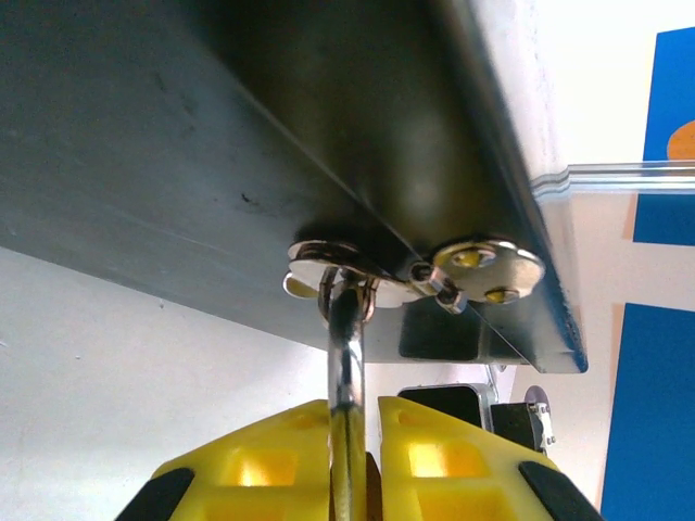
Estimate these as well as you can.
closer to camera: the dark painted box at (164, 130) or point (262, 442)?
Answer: the dark painted box at (164, 130)
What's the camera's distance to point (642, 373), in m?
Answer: ~0.620 m
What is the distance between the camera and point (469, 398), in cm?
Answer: ~18.6 cm
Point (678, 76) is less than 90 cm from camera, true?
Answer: yes
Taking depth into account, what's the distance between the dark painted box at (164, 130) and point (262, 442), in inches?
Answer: ~2.0 in
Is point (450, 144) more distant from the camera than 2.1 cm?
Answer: yes
